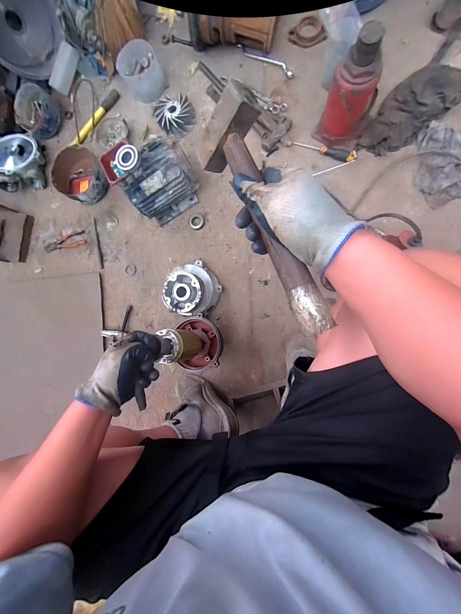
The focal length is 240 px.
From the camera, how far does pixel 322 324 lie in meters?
0.26

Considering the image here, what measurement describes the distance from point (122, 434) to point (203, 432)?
0.22 meters

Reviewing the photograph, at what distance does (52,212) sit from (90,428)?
40.46 inches

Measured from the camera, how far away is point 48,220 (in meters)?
1.03

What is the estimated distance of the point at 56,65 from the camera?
37.98 inches

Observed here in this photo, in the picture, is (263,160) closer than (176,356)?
No

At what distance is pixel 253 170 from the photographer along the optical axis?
0.987 feet

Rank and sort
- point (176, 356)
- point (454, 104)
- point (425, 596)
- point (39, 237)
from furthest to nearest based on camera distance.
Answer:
point (39, 237) > point (454, 104) > point (176, 356) > point (425, 596)

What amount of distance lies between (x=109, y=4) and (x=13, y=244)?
3.143 feet

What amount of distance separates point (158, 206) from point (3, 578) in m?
0.85

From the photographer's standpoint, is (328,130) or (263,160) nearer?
(328,130)

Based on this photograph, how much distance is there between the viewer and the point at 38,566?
257 mm

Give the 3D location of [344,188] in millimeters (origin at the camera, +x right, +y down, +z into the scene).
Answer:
(389, -404, 815)

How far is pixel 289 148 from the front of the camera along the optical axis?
84.7 centimetres

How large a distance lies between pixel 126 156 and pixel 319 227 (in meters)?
0.70

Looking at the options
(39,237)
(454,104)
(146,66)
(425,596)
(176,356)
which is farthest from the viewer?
(39,237)

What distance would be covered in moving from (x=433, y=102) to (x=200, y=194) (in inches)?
31.71

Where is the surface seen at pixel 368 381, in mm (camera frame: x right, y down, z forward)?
(179, 96, 309)

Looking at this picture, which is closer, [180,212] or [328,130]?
[328,130]

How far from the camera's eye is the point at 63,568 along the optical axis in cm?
26.6

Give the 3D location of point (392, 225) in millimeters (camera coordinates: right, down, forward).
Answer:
(533, -270, 788)

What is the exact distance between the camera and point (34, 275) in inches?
40.09

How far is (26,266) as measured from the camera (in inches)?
40.32
